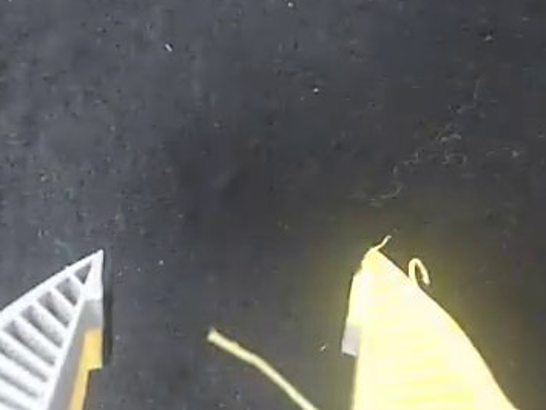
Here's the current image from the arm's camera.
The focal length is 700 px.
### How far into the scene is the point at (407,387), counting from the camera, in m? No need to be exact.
About 0.10 metres.

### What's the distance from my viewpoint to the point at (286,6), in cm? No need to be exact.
I'd say 15 centimetres.

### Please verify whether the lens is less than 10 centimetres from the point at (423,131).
no

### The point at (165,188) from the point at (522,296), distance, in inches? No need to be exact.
The distance is about 3 inches.

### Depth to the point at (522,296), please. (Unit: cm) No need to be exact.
Somewhere near 17 centimetres.

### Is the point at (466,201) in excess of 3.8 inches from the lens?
yes

